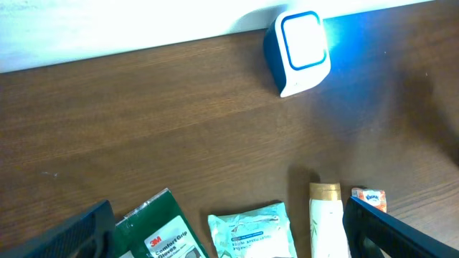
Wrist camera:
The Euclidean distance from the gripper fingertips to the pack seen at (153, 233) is 28.8cm.
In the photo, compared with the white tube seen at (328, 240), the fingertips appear higher.
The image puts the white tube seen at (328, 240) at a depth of 35.5cm.
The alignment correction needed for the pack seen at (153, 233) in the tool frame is 11.0cm to the left and 21.1cm down.
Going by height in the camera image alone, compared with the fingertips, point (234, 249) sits lower.
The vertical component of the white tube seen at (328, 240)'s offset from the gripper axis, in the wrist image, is 23.7cm down.
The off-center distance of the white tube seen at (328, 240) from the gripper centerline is 15.1cm to the right.
